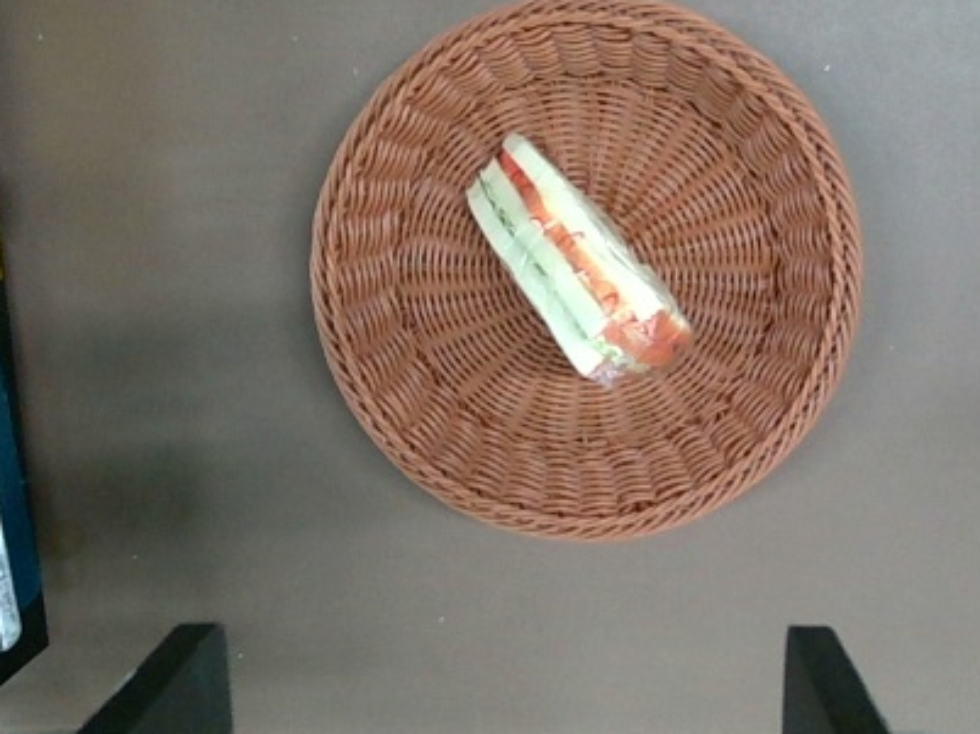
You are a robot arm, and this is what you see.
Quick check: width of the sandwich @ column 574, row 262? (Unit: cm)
5.6 centimetres
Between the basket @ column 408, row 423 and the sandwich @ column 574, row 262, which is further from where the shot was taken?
the basket
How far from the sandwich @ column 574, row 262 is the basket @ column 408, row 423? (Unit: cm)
15.7 centimetres
